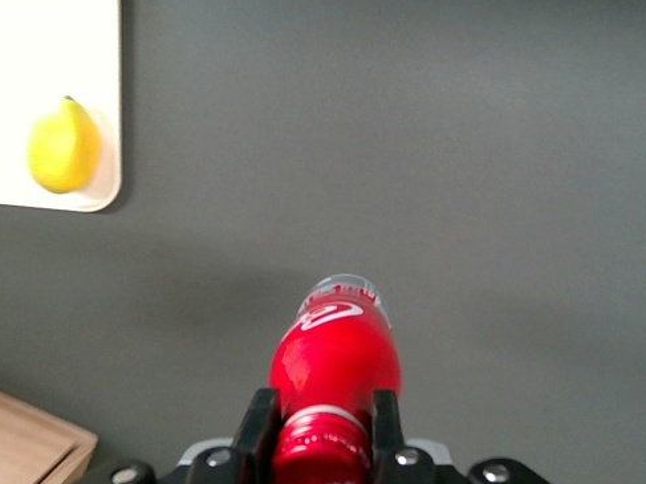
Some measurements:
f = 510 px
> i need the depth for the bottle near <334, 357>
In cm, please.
16.2 cm
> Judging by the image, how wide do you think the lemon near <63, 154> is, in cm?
6.7 cm
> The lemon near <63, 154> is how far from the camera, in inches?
17.0 in
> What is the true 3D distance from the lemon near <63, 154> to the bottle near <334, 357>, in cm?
37.9 cm
